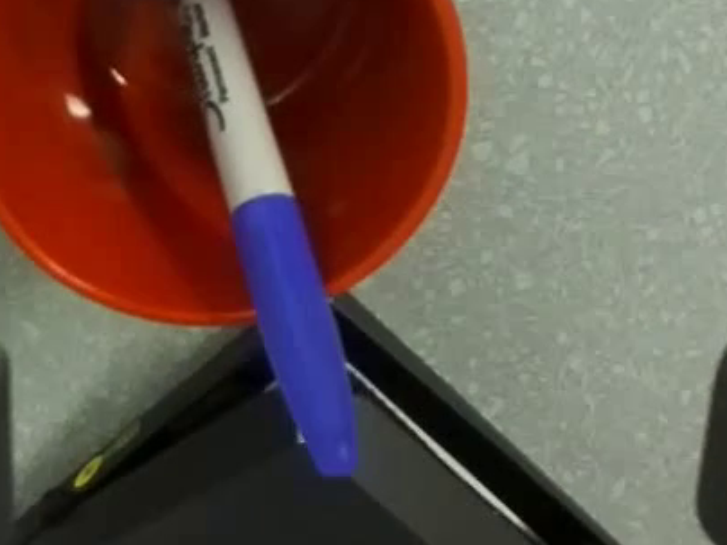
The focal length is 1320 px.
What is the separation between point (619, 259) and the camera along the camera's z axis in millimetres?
344

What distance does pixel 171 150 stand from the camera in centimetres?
29.6

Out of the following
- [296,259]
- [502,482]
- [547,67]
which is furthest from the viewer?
[502,482]

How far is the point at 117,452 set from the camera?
13.61 inches

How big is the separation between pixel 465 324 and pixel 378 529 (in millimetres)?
70

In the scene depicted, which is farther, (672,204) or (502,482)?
(502,482)

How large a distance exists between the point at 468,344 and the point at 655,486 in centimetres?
6.7

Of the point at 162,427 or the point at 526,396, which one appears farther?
the point at 526,396

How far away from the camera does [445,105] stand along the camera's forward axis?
233 mm

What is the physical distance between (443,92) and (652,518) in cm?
18.9

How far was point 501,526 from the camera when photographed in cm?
30.8

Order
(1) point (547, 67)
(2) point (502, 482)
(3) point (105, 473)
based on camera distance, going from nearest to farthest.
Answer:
(1) point (547, 67) → (3) point (105, 473) → (2) point (502, 482)

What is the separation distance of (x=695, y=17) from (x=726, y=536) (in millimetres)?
176

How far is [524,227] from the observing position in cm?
33.8

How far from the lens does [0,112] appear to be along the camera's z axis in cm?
24.0

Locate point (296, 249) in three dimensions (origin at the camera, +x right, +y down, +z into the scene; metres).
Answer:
(-0.012, -0.004, 0.237)

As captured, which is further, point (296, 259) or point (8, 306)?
point (8, 306)

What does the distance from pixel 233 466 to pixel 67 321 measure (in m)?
0.072

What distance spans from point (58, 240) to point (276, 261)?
1.68 inches

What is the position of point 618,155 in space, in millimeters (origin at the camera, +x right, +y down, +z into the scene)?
(59, -28, 331)

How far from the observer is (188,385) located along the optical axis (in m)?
0.348

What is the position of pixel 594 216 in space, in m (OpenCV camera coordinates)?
(0.054, -0.014, 0.338)

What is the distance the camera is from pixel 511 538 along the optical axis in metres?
0.310
